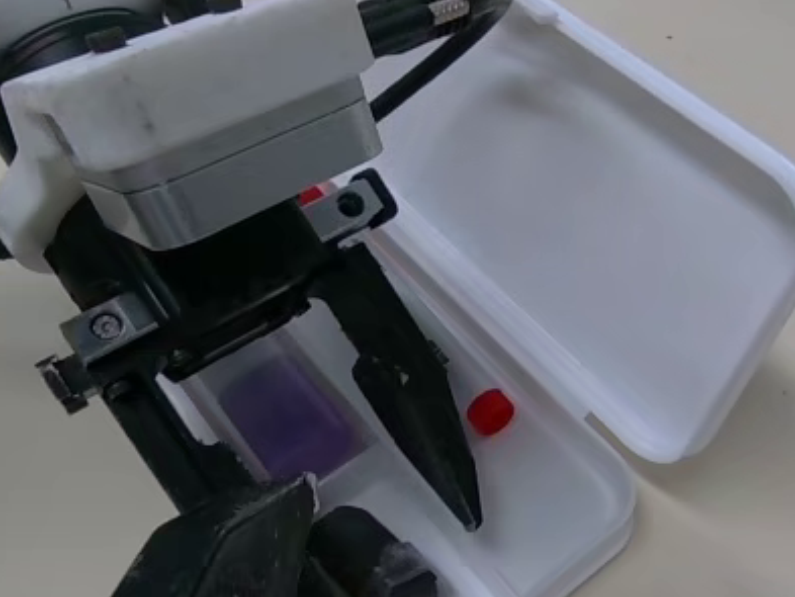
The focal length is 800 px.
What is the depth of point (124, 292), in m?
0.17
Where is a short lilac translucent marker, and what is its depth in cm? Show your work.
Position in the image: (288, 419)
Opposite edges: (251, 450), (329, 395)
Apparent size = sqrt((329 - 251)^2 + (450 - 395)^2) = 95 px
Physical size: about 2.8 cm
Depth = focal length * physical size / apparent size = 800 * 2.8 / 95 = 23.6 cm
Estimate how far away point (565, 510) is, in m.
0.23
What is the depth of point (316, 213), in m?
0.19
